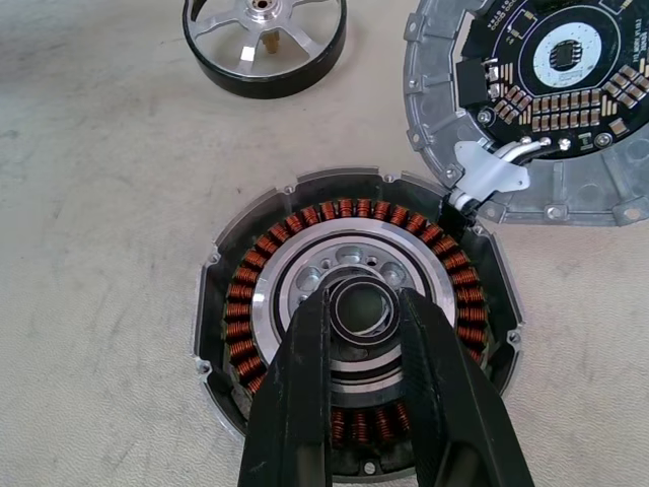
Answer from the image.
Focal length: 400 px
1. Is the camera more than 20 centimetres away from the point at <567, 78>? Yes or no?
no
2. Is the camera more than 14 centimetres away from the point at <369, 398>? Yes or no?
no
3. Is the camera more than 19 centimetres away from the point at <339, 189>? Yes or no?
no
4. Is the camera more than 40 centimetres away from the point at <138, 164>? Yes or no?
no
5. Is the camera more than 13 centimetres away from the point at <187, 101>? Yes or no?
yes
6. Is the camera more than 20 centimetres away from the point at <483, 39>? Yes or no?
no
